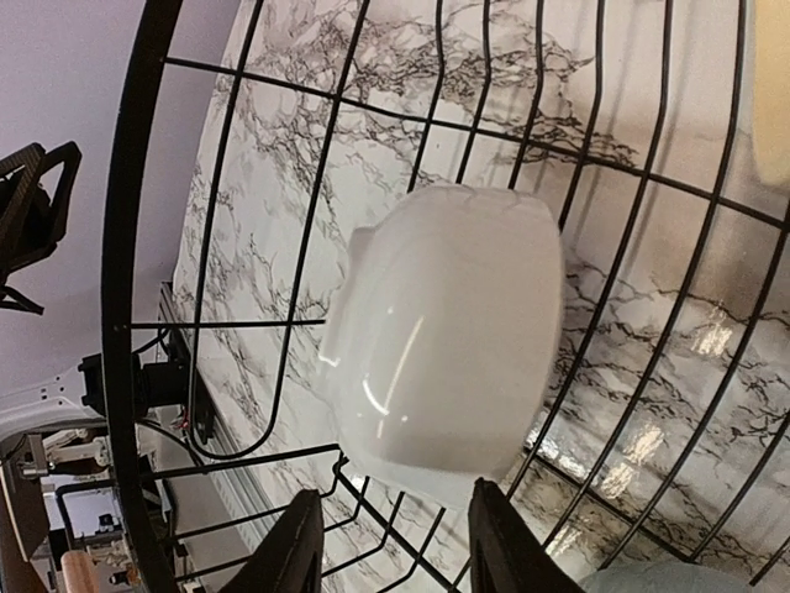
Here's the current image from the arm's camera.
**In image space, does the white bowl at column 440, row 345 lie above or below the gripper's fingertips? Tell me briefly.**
The white bowl at column 440, row 345 appears above the gripper's fingertips in the image.

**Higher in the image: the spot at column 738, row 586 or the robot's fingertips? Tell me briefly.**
The robot's fingertips are higher in the image.

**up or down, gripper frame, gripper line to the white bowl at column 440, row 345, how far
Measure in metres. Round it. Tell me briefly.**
0.03 metres up in the wrist view.

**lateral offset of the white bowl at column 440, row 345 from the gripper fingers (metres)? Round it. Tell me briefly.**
From here, 0.01 metres to the right.

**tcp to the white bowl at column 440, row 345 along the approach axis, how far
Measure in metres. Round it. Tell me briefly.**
Approx. 0.02 metres.

